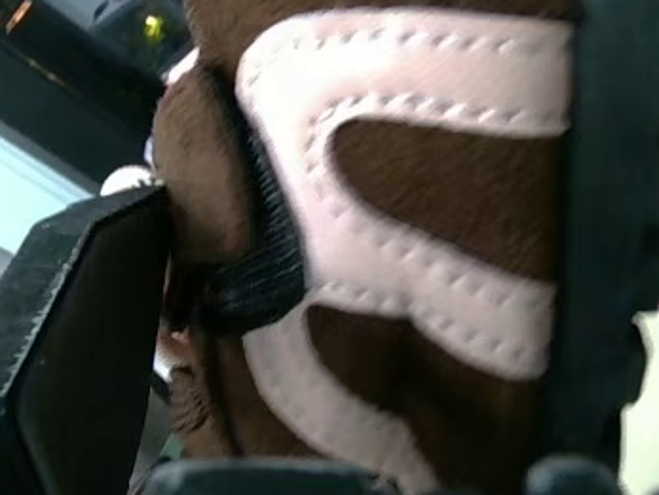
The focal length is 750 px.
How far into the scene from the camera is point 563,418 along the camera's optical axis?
8.3cm

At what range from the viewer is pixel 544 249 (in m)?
0.07

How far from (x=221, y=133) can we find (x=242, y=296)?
0.02m

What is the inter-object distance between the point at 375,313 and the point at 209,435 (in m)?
0.04

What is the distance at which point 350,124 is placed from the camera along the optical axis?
7.9 centimetres

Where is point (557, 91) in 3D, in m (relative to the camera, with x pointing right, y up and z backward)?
(0.022, 0.015, -0.069)

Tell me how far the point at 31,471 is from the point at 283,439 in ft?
0.15

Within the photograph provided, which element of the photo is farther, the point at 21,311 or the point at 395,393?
the point at 395,393

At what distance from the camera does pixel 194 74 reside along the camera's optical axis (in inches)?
3.58

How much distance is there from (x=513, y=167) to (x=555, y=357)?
0.071 feet

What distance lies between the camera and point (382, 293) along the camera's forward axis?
8.5cm

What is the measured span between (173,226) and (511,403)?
0.159 feet

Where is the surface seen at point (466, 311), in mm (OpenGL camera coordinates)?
(15, -7, -81)

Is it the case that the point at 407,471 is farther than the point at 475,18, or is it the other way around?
the point at 407,471

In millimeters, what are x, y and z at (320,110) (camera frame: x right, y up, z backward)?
(-1, 15, -81)

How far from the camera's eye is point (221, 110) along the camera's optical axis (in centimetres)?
8.9

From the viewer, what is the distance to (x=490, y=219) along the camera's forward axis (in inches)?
2.98

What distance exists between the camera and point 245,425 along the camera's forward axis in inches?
4.14

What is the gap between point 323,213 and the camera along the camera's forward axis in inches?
3.34
